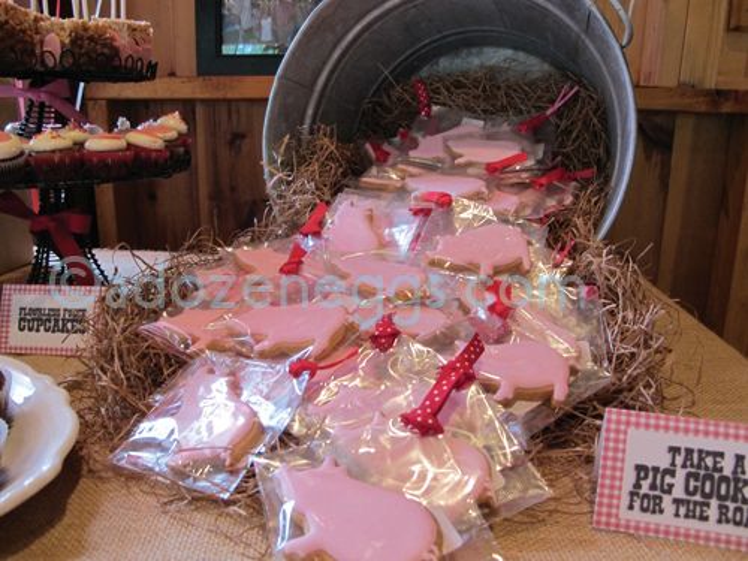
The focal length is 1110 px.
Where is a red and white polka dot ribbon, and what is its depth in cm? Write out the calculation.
Location: (445, 389)
Edges: (415, 430), (480, 340)
Apparent size = sqrt((480 - 415)^2 + (430 - 340)^2) = 111 px
Physical size: about 7.1 cm
Depth = focal length * physical size / apparent size = 1110 * 7.1 / 111 = 71.0 cm
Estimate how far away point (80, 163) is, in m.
0.923
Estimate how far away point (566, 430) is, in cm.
78.7
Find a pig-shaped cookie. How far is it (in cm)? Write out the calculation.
Location: (483, 252)
Edges: (427, 255), (528, 249)
Apparent size = sqrt((528 - 427)^2 + (255 - 249)^2) = 101 px
Physical size: about 7.9 cm
Depth = focal length * physical size / apparent size = 1110 * 7.9 / 101 = 86.8 cm
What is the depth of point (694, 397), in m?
0.873
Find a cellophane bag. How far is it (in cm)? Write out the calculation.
Location: (410, 455)
Edges: (314, 386), (545, 497)
Apparent size = sqrt((545 - 314)^2 + (497 - 386)^2) = 256 px
Physical size: about 16.1 cm
Depth = focal length * physical size / apparent size = 1110 * 16.1 / 256 = 69.8 cm
